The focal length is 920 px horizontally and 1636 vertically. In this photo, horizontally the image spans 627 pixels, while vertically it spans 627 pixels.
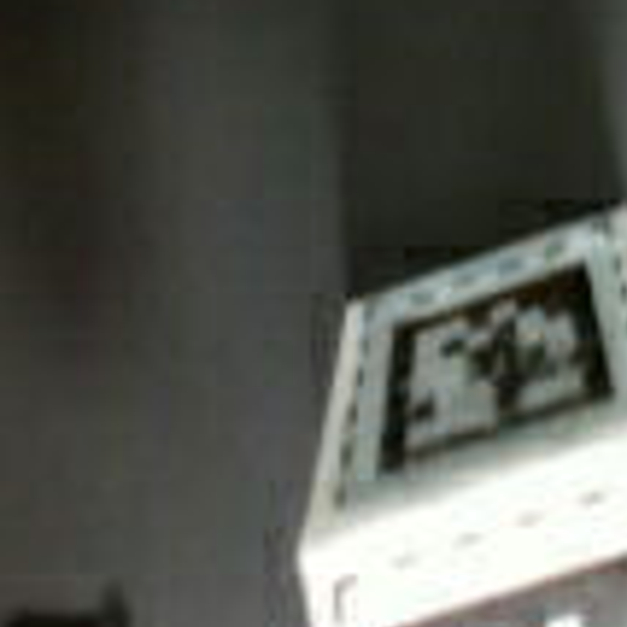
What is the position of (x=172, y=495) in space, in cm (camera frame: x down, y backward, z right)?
(1.1, -10.7, -1.5)

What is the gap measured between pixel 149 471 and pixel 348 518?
4.0 cm

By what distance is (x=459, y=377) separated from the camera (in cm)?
8.3

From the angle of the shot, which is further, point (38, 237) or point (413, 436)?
point (38, 237)

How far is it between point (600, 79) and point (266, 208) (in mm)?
36

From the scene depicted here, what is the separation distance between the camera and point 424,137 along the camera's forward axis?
95 mm

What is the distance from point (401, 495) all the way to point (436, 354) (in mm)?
16

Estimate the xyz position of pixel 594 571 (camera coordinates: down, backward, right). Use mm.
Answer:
(11, -69, 21)

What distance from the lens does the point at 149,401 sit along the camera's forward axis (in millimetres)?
105

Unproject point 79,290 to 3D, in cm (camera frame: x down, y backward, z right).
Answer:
(-0.2, -10.4, -2.5)

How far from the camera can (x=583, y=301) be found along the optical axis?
0.275 feet

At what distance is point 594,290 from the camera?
0.085 m

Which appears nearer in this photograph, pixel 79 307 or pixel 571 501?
pixel 571 501

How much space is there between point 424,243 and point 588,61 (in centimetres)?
2.0

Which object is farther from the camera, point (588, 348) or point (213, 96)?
point (213, 96)

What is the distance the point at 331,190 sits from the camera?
0.098 m

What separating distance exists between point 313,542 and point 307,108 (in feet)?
0.109

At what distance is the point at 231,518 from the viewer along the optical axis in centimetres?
10.7

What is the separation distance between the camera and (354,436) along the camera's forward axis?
81mm

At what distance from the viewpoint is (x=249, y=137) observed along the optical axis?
0.098 metres

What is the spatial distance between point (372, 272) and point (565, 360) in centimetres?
2.6
